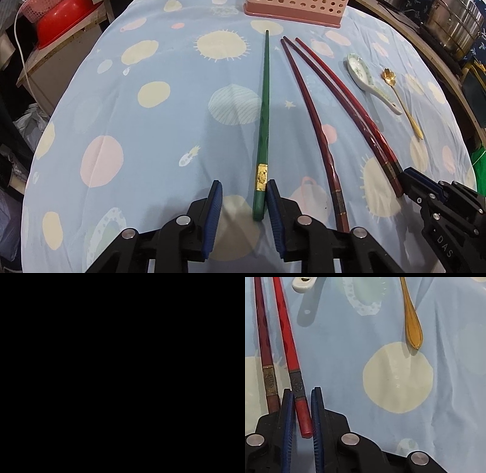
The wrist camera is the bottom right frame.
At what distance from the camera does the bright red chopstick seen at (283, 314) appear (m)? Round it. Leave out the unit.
0.15
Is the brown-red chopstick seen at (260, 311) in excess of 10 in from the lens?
no
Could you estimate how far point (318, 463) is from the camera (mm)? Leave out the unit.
74
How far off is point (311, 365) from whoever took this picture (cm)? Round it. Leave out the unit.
14
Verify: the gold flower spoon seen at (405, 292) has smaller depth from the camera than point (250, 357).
no
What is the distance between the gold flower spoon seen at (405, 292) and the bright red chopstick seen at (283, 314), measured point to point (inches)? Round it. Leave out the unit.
4
